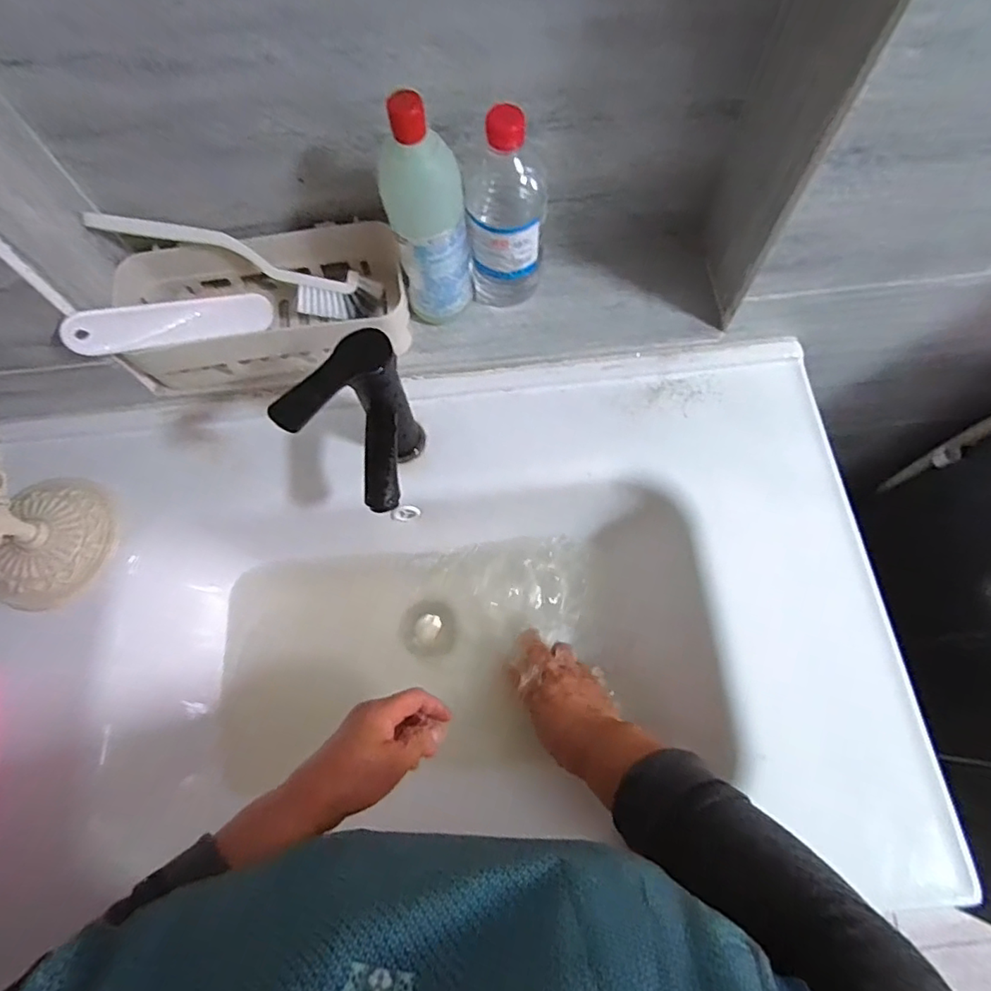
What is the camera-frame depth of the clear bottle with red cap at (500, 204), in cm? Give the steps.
Opposite edges: (506, 102), (506, 307)
True span across the line of sight ~ 17.7 cm
Span in the image = 307 - 102 = 205 px
Focal length ~ 550 px
Depth = focal length * true span / span in the image = 550 * 17.7 / 205 = 47.5 cm
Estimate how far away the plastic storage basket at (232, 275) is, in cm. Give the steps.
Opposite edges: (112, 303), (401, 269)
True span across the line of sight ~ 27.8 cm
Span in the image = sqrt((401 - 112)**2 + (303 - 269)**2) = 291 px
Depth = focal length * true span / span in the image = 550 * 27.8 / 291 = 52.5 cm
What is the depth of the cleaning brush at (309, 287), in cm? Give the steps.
Opposite edges: (82, 220), (382, 310)
True span across the line of sight ~ 29.6 cm
Span in the image = sqrt((382 - 82)**2 + (310 - 220)**2) = 313 px
Depth = focal length * true span / span in the image = 550 * 29.6 / 313 = 52.0 cm
